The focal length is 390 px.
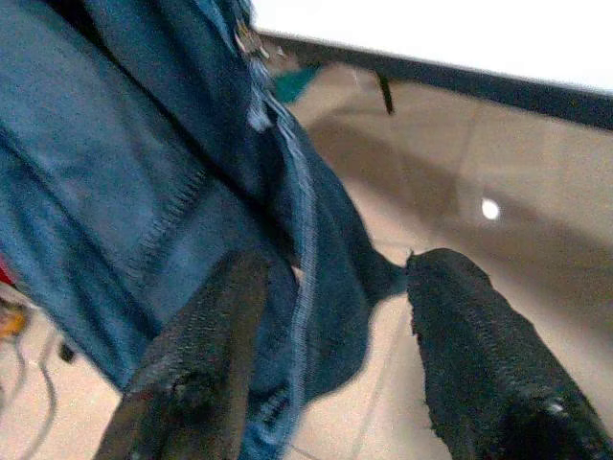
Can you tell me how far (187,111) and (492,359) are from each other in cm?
18.2

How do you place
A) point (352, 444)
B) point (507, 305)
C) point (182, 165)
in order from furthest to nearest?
point (352, 444) > point (182, 165) > point (507, 305)

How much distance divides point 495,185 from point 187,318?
105.5 centimetres

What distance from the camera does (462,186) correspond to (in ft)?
3.36

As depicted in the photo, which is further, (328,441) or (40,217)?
(328,441)

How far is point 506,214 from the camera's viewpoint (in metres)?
0.92

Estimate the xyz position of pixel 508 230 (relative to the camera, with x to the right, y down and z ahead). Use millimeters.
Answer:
(473, 7, 890)

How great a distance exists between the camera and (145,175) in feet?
0.59

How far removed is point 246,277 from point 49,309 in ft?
0.40

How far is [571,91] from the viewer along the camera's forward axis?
0.464 ft

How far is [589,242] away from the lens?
0.81m

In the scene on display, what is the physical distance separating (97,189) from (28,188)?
0.088 feet

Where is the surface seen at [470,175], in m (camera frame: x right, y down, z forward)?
(0.449, -0.140, 1.036)

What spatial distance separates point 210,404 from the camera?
0.197ft

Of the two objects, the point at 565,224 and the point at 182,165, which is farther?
the point at 565,224

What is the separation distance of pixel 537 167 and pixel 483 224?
0.738 ft

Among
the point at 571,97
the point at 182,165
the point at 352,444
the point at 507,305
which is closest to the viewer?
the point at 507,305

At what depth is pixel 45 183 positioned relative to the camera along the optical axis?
16.4 cm

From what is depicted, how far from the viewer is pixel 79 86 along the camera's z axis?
171 millimetres

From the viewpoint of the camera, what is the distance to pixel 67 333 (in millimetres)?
160

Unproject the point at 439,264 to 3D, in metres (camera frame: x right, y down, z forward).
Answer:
(0.031, 0.009, 0.090)

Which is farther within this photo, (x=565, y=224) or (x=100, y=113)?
(x=565, y=224)
